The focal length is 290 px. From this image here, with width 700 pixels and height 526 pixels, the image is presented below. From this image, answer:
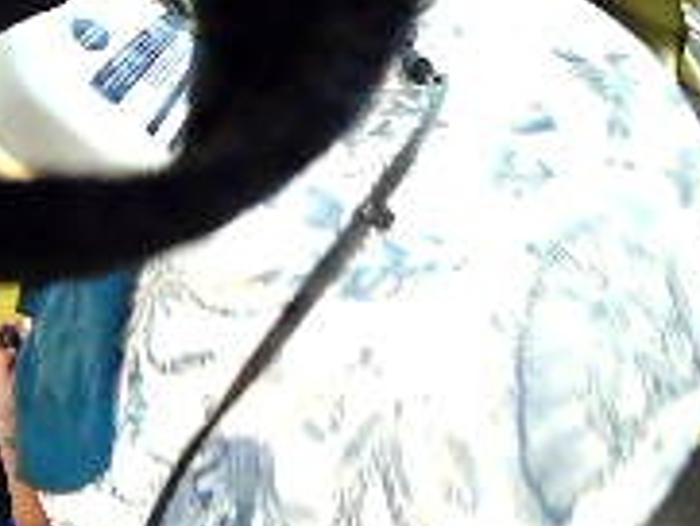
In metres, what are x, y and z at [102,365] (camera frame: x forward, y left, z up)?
(0.146, 0.168, -0.064)

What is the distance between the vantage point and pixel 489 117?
14.0 centimetres

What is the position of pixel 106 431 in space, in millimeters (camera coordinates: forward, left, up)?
(125, 155, -104)

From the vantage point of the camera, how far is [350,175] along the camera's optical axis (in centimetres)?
15.1

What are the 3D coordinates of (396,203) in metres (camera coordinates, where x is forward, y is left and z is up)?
(0.133, -0.021, 0.027)

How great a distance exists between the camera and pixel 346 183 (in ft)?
0.489

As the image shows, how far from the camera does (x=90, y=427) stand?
0.123 m

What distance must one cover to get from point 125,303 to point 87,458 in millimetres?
118

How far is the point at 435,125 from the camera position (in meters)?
0.148

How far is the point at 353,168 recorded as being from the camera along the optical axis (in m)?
0.153

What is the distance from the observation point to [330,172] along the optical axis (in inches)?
6.20

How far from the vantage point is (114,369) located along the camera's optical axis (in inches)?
5.90

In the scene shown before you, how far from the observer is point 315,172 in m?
0.162
